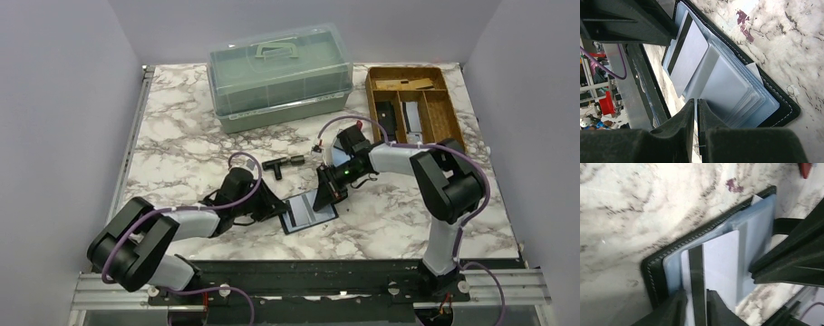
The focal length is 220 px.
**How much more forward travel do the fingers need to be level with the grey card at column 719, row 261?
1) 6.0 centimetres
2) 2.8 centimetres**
2

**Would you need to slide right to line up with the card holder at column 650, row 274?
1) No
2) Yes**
1

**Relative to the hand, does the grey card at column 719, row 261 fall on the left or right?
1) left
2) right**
2

